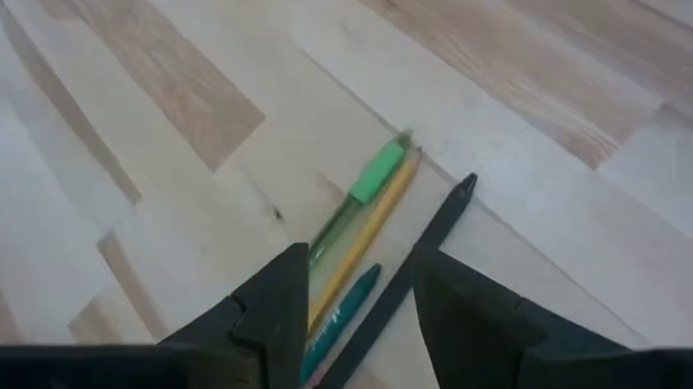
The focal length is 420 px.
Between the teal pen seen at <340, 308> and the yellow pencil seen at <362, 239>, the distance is 0.035 m.
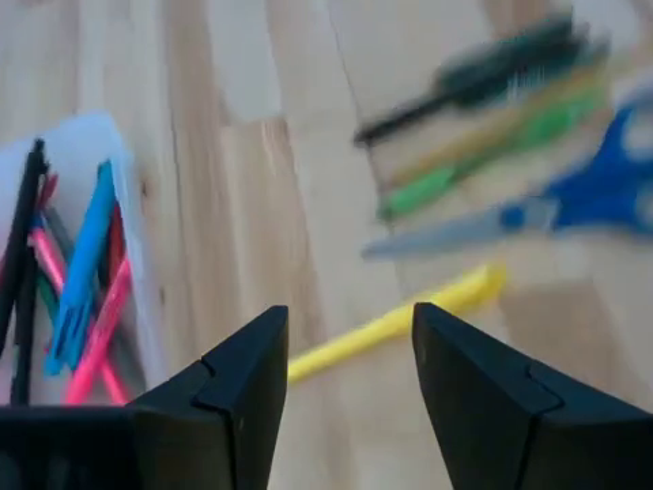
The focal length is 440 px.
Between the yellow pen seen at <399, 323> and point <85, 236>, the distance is 0.188 m.
